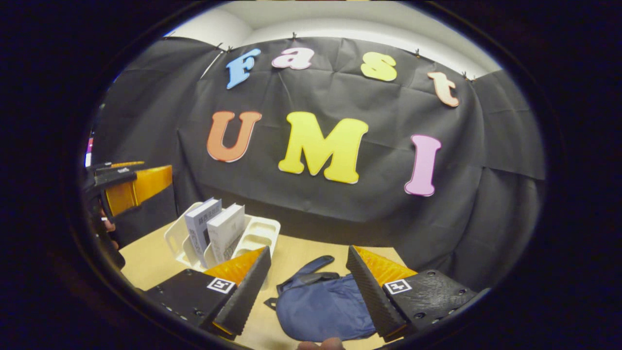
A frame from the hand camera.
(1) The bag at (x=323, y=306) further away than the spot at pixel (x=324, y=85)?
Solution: no
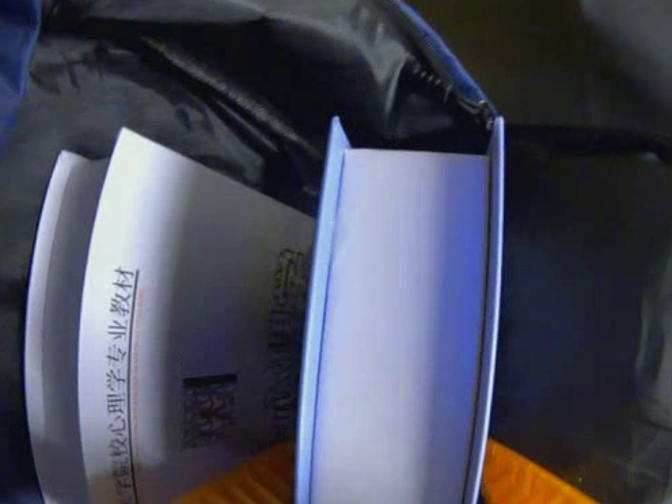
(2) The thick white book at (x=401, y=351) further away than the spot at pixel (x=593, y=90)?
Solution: no
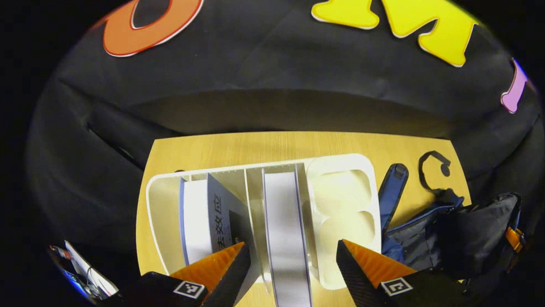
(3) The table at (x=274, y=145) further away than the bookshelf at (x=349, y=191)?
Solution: yes
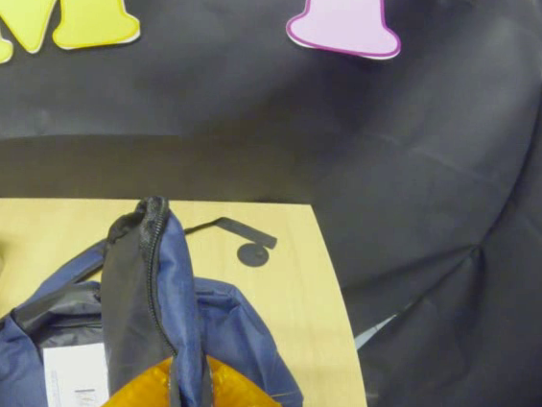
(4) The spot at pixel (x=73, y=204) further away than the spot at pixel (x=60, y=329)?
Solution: yes
